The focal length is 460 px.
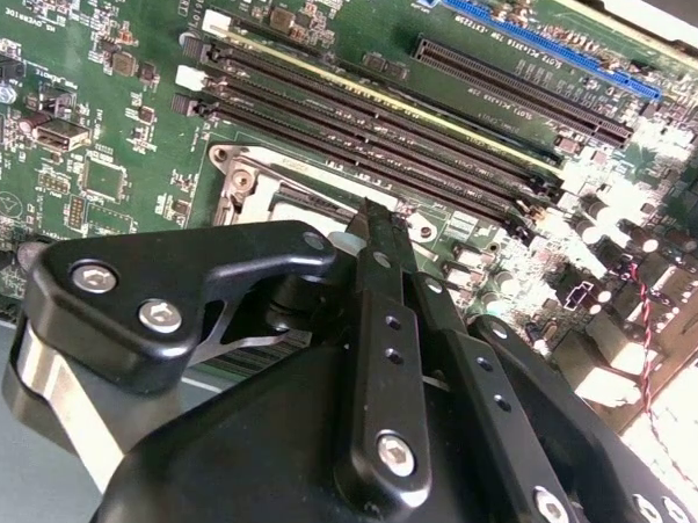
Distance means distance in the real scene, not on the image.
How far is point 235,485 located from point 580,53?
17.2cm

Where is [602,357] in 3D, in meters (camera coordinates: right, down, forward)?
(0.116, 0.044, 0.211)

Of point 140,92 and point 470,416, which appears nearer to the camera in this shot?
point 470,416

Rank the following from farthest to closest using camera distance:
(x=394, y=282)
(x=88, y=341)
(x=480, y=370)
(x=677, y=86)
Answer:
(x=677, y=86) > (x=394, y=282) > (x=480, y=370) > (x=88, y=341)

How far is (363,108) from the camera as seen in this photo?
7.03 inches

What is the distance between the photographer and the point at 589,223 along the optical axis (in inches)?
7.80

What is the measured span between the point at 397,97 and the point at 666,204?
0.438ft

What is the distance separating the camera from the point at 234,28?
0.15 m

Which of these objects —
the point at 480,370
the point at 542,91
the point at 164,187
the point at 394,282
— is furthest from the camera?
the point at 164,187

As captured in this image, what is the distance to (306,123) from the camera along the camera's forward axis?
0.18 m

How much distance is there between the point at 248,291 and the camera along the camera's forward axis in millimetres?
108

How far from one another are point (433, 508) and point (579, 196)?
6.64 inches

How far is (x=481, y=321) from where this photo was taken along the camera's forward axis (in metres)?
0.12

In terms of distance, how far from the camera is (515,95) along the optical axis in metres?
0.17

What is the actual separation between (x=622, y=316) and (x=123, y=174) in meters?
0.23

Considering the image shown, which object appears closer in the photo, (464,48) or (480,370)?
(480,370)

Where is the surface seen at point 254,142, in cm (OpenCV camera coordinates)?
(-3.9, -4.9, 18.8)

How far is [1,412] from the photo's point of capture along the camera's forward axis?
189mm

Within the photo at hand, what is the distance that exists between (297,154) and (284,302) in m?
0.10

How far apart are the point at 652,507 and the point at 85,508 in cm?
18.5

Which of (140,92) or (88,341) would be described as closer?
(88,341)

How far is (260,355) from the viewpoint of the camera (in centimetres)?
23.7

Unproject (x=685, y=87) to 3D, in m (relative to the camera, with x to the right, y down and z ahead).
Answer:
(0.100, -0.052, 0.136)
